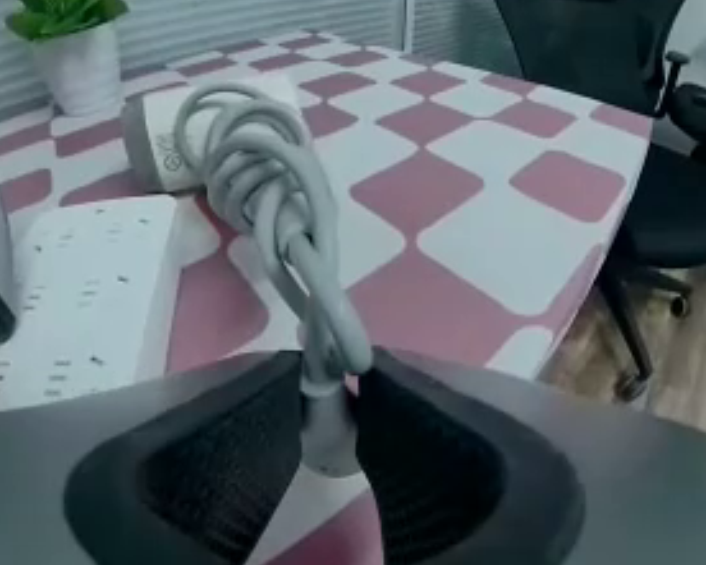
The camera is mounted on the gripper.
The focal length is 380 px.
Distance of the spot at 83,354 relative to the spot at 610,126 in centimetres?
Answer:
42.8
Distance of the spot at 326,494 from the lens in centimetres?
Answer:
13.4
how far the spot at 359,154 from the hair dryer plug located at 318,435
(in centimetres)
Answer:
22.1
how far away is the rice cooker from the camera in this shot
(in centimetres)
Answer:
can't see any rice cooker
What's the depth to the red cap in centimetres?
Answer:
not in view
